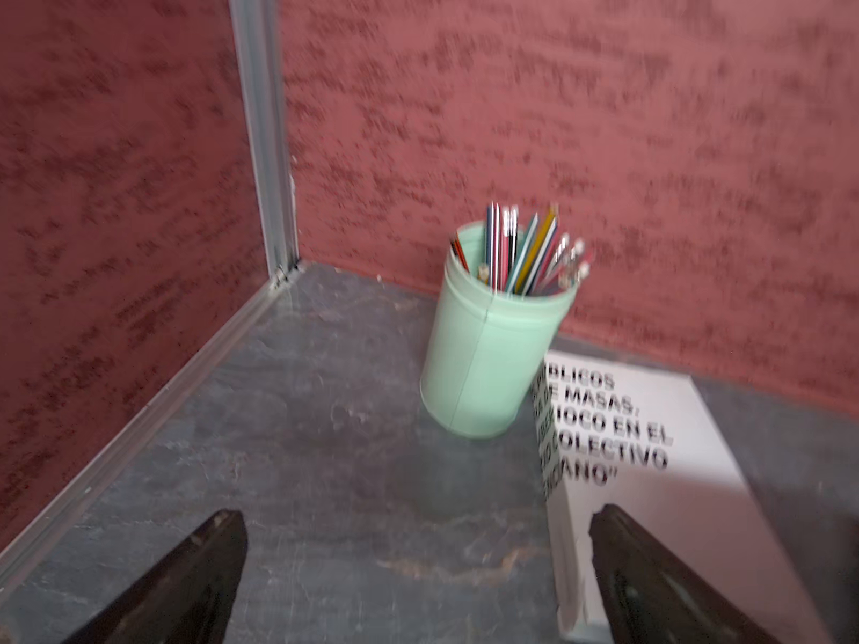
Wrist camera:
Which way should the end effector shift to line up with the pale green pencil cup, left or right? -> Right.
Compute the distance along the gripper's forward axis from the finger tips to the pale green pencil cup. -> 17.0 cm ahead.
